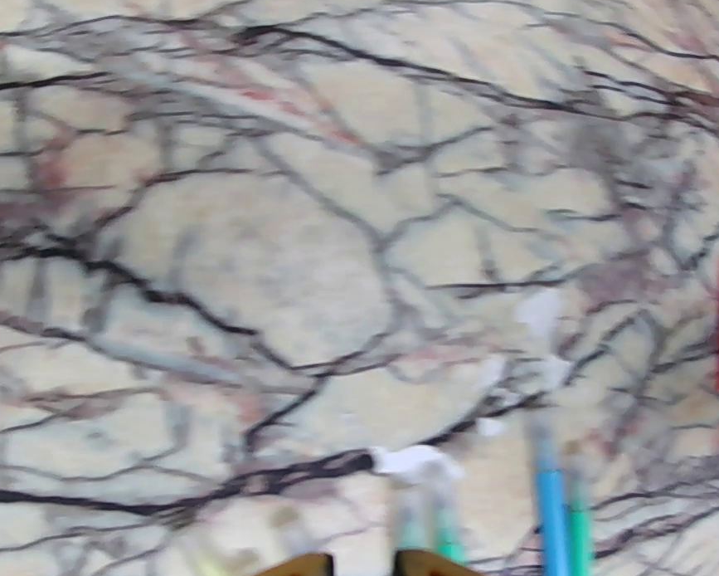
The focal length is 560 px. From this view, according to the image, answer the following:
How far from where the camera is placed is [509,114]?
0.327 meters

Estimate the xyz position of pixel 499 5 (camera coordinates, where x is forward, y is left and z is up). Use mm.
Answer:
(345, -99, 200)

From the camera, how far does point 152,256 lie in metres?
0.238

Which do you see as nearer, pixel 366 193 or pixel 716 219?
pixel 366 193

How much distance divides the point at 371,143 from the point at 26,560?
271 millimetres

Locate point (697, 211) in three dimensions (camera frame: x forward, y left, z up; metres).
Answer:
(0.392, -0.280, 0.065)

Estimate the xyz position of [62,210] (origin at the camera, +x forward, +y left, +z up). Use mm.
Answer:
(225, 136, 36)

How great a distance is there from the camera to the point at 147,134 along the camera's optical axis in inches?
9.65

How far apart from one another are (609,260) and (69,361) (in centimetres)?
32.2

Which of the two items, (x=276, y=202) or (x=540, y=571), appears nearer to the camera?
(x=276, y=202)

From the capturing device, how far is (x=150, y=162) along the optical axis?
244mm

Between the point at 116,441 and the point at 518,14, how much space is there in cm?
36.8

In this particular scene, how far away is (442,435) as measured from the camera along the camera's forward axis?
0.903 ft

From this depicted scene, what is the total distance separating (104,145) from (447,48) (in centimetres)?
21.0

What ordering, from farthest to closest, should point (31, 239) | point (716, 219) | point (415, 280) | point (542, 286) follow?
point (716, 219) → point (542, 286) → point (415, 280) → point (31, 239)

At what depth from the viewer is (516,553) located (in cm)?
28.1

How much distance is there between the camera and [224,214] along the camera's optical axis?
253mm

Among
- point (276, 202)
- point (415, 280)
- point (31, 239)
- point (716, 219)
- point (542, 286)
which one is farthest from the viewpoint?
point (716, 219)

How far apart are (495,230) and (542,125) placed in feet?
0.294

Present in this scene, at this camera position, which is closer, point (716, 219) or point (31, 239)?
point (31, 239)

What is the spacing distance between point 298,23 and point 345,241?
0.129 m

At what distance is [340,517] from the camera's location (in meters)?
0.249

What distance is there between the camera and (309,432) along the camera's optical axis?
25.1 centimetres
